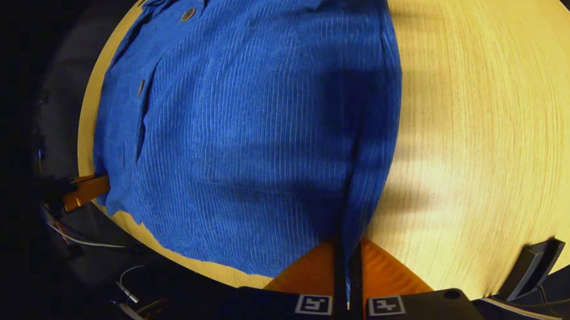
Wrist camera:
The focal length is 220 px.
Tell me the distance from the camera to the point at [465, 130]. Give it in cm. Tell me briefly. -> Looks like 9.6 cm.
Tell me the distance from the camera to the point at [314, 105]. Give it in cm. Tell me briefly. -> Looks like 12.0 cm.
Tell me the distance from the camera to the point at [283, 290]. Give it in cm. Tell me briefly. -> Looks like 7.6 cm.
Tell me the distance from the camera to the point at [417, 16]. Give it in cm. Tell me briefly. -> Looks like 9.9 cm.
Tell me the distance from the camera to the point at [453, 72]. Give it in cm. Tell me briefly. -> Looks like 9.6 cm.
